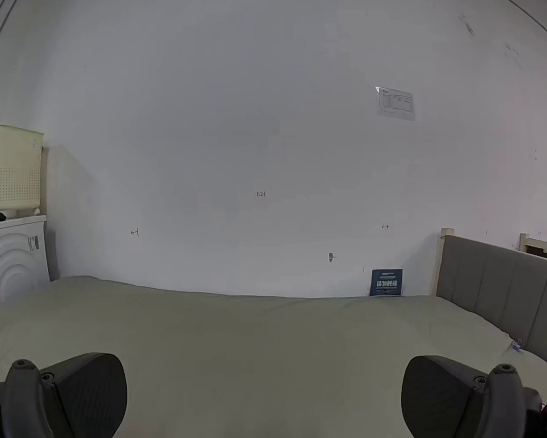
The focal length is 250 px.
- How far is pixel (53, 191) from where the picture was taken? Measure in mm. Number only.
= 1130
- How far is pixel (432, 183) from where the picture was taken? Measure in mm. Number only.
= 1145
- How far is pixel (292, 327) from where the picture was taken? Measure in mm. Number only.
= 801
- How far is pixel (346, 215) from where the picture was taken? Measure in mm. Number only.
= 1153
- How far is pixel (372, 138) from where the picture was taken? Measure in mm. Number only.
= 1131
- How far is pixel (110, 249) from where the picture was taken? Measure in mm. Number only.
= 1151
